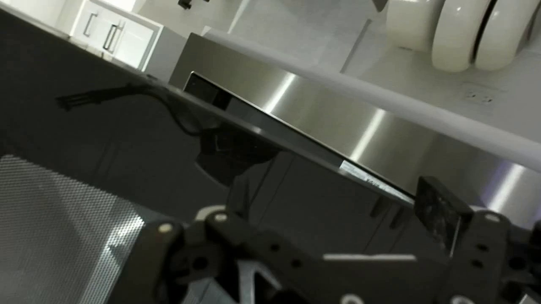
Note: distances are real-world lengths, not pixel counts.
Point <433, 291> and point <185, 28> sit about 197.1cm from each other.
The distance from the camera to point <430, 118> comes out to 40.9cm.
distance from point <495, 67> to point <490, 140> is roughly 46.9cm
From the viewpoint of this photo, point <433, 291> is 8.2cm away.
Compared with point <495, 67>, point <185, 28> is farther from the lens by 109.7cm.
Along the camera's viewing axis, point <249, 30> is 144.7cm out.
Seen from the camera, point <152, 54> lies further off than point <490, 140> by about 108.5cm.
